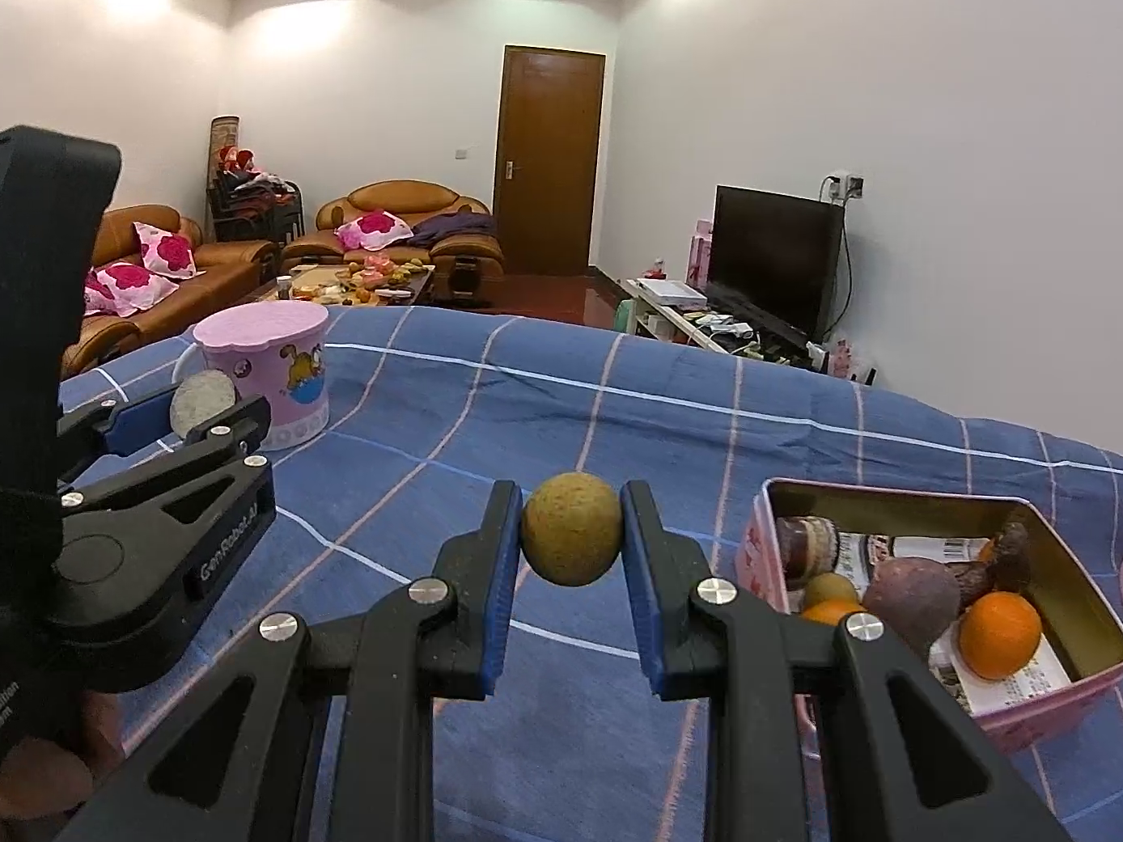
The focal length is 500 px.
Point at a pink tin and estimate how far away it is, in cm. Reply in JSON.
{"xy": [917, 513], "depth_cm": 22.5}
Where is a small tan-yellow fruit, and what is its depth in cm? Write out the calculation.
Position in the image: (570, 531)
Edge pixels: (572, 472), (572, 586)
Size in the image = 586 - 472 = 114 px
Physical size ~ 2.6 cm
Depth = focal length * physical size / size in the image = 500 * 2.6 / 114 = 11.4 cm
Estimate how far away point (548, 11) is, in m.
3.571
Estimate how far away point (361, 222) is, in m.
3.211
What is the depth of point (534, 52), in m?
3.691
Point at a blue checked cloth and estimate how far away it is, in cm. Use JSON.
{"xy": [575, 765], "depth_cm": 13.1}
